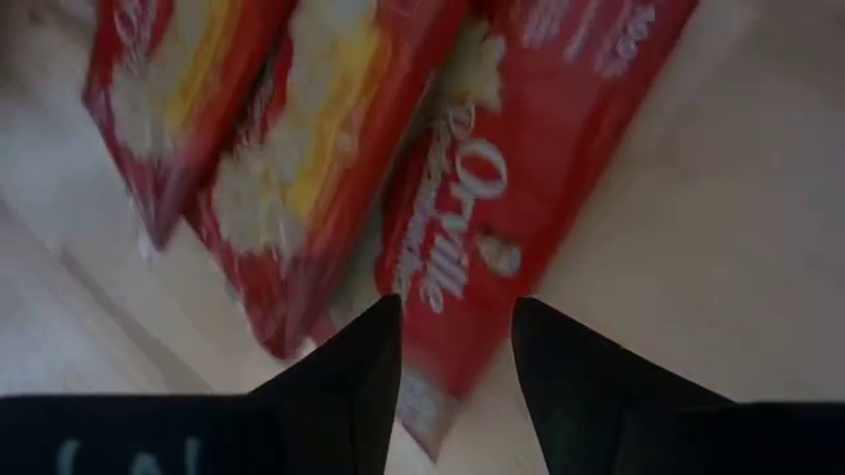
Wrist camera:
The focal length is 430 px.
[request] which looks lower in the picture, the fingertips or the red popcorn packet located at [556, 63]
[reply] the fingertips
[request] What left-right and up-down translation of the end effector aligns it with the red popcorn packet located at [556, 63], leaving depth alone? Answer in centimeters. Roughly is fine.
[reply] 2 cm to the right and 6 cm up
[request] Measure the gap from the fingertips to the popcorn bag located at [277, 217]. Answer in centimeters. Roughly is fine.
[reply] 7 cm
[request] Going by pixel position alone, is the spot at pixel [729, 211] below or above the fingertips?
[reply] above
